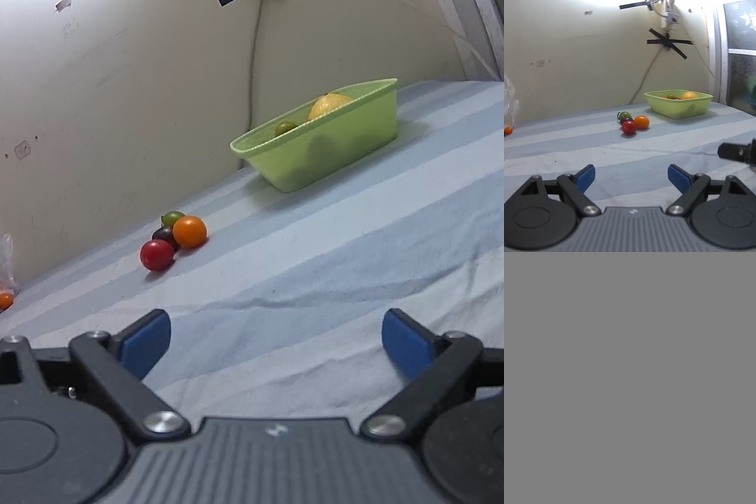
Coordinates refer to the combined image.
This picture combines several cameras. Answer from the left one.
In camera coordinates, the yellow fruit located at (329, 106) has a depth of 34 centimetres.
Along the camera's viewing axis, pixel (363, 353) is 15 centimetres out.
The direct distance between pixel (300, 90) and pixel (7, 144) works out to 53 centimetres.
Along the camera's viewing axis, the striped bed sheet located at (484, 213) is 18 centimetres out.
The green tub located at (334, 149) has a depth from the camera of 33 centimetres.
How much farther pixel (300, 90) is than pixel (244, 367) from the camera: 36 centimetres.
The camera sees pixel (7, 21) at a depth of 46 centimetres.
